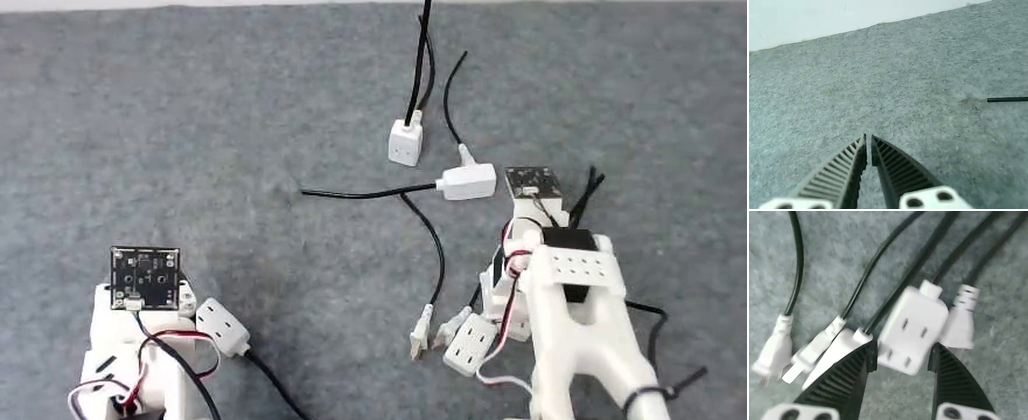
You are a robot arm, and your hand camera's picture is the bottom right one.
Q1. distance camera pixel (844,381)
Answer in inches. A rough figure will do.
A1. 4 inches, roughly.

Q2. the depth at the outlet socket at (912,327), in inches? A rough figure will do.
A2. Roughly 4 inches from the viewpoint.

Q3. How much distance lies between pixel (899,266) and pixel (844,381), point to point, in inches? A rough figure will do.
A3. Looks like 3 inches.

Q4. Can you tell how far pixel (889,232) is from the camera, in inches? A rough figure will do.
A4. It's roughly 4 inches from the lens.

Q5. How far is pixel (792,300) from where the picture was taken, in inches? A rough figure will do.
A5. Depth: 5 inches.

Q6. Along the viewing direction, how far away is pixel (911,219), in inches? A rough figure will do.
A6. It's roughly 4 inches from the lens.

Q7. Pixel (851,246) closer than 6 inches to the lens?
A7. Yes

